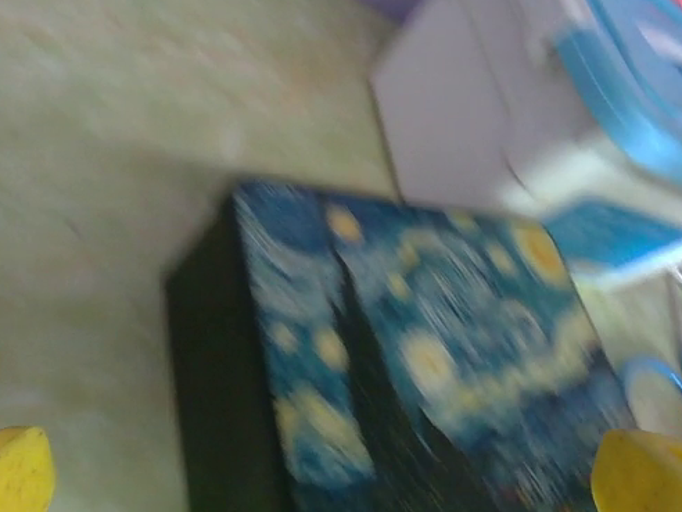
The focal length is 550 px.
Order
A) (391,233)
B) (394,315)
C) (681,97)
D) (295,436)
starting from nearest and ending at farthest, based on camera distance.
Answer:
1. (295,436)
2. (394,315)
3. (391,233)
4. (681,97)

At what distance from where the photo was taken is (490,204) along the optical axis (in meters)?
0.363

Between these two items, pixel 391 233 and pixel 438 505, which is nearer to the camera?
pixel 438 505

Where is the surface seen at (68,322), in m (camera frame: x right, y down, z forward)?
(-0.125, 0.031, 0.244)

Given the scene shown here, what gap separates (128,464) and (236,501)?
2.39 inches

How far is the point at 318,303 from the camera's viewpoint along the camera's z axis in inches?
8.85

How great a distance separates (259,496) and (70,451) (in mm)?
90

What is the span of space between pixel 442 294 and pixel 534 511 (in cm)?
10.4

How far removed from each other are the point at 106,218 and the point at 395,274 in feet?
0.501

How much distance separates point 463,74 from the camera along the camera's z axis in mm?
381

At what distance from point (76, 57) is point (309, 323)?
0.744ft

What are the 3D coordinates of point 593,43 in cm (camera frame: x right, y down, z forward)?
(13.4, -11.3, 29.3)

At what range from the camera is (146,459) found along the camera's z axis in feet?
0.781

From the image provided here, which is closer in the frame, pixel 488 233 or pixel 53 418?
pixel 53 418

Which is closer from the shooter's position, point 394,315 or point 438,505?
point 438,505

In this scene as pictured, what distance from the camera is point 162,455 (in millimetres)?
243

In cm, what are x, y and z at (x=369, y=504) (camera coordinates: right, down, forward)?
(1.0, 8.9, 19.6)

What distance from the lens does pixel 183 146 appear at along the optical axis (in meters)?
0.331

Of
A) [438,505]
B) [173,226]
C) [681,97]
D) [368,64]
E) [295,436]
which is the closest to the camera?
[295,436]

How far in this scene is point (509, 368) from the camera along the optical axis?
27.9 cm

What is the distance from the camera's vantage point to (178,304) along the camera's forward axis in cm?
26.1

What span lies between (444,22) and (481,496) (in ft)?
1.048

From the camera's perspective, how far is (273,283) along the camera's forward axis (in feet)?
0.706
